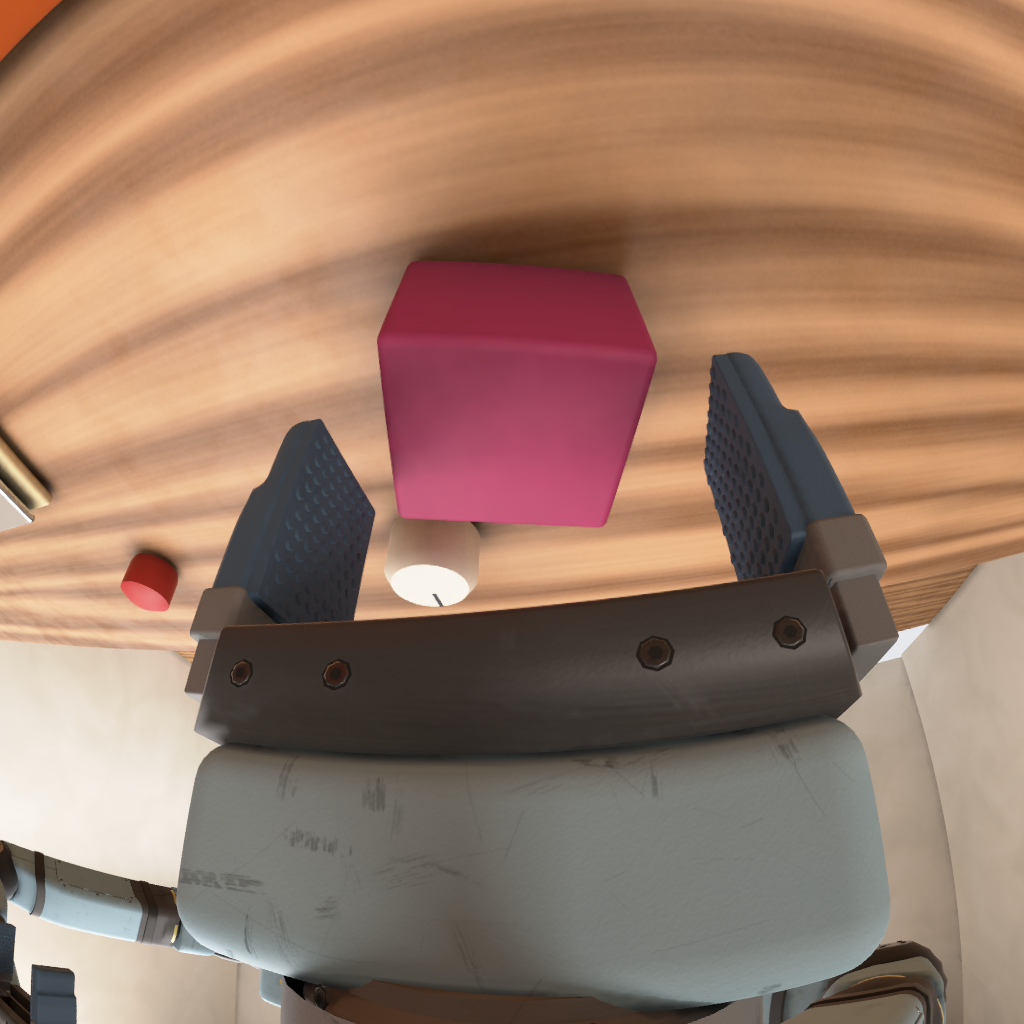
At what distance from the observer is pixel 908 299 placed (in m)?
0.146

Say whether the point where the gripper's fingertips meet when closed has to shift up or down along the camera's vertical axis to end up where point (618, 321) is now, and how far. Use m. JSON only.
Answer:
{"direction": "up", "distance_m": 0.032}

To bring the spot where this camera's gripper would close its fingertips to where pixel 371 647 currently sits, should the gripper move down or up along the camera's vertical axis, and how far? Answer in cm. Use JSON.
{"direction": "down", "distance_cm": 3.7}

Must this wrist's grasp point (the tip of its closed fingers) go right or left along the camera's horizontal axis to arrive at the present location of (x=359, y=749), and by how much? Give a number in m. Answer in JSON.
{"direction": "left", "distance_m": 0.022}

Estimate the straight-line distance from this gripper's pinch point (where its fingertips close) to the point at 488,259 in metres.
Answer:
0.065

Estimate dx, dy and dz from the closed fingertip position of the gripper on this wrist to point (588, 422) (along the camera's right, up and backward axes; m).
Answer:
(0.018, 0.006, -0.007)

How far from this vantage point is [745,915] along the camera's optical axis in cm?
3.8

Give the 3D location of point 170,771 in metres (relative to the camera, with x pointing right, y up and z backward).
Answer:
(-1.812, -1.377, -2.107)

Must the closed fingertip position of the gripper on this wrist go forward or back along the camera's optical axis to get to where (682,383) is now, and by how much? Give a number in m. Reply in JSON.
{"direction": "forward", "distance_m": 0.055}

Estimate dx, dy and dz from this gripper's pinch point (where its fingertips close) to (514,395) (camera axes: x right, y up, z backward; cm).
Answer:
(-0.2, 1.2, 0.0)

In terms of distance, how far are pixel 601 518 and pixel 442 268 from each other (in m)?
0.093

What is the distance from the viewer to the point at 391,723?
0.203 ft

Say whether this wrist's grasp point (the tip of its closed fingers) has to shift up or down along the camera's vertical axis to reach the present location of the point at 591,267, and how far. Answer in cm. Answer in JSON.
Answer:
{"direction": "up", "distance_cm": 5.9}

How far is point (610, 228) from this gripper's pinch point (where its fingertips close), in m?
0.074

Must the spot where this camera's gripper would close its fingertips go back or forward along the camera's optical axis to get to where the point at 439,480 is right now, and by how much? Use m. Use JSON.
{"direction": "forward", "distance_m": 0.025}

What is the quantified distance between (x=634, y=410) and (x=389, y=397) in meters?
0.064

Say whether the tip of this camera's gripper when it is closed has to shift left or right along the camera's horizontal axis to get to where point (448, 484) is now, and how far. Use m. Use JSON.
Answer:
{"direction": "left", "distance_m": 0.021}

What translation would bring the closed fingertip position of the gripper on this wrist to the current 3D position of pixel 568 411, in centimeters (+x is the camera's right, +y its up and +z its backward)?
(1.2, 0.8, -0.4)

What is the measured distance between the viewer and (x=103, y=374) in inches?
6.82

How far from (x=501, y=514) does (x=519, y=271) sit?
7.6 centimetres
